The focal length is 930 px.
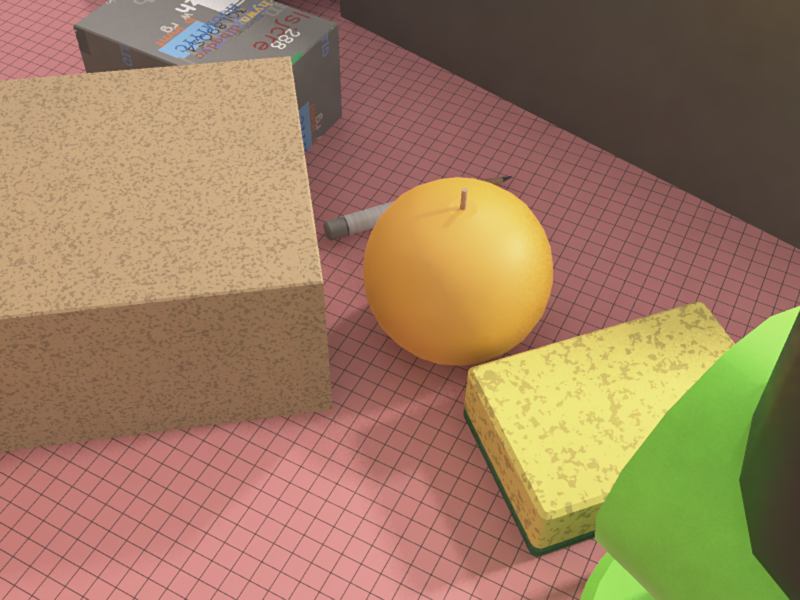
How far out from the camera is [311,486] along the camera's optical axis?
0.379 meters

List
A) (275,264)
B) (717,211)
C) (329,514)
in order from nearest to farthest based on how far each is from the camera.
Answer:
(275,264), (329,514), (717,211)

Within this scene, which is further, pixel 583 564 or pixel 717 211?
pixel 717 211

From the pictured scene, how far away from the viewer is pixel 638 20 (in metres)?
0.454

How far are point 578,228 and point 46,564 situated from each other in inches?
11.46

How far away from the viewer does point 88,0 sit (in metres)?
0.608

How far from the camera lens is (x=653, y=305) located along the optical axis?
445 millimetres

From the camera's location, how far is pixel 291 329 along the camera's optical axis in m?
0.357

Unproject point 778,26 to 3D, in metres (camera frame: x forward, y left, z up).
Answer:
(0.408, -0.165, 0.120)

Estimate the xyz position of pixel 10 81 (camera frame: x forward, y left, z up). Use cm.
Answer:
(41.5, 17.3, 9.7)

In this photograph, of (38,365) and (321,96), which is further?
(321,96)

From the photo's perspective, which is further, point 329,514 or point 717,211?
point 717,211

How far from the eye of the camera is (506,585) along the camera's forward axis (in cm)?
35.3

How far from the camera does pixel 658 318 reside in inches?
15.62

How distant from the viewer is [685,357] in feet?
1.258

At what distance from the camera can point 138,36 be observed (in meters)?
0.477

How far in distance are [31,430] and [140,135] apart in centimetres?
12.9

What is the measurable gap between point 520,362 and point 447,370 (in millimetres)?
47

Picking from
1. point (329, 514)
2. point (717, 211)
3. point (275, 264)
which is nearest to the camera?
point (275, 264)

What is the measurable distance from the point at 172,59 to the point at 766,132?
0.953ft

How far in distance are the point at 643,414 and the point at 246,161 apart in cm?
18.8

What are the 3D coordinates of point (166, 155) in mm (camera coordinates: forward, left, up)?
(384, 96, 59)

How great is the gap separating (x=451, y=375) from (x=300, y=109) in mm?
169
